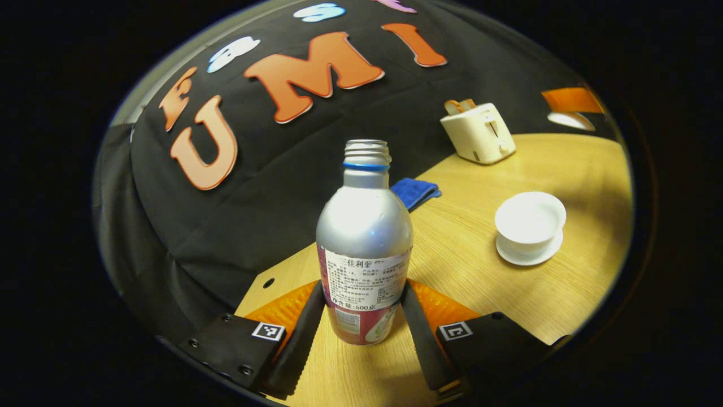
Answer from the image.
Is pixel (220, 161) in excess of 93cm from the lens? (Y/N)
N
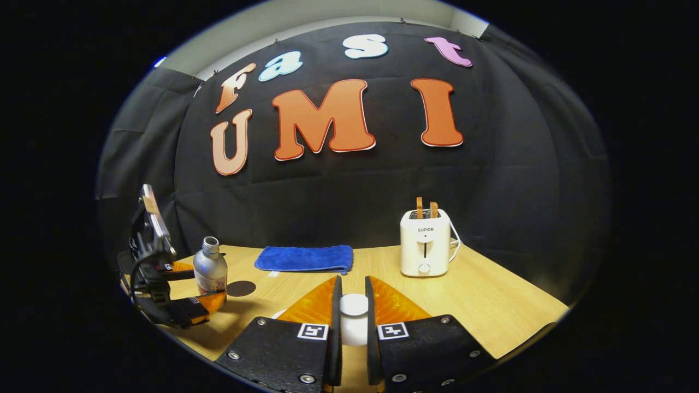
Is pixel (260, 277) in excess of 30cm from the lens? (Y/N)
Y
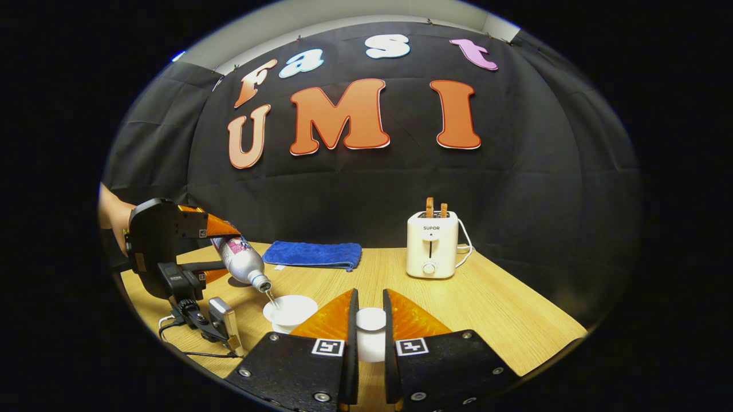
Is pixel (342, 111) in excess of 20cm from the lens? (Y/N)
Y
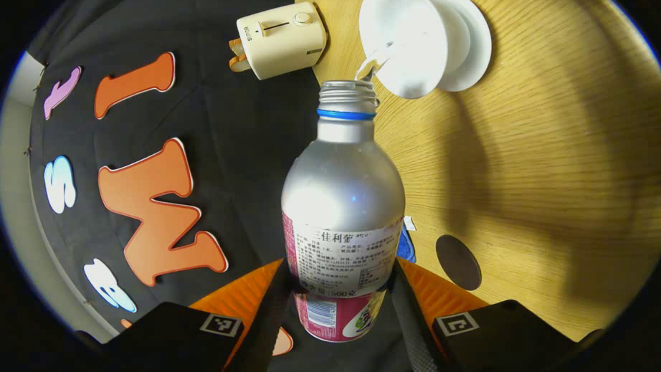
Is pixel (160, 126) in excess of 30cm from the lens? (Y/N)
Y
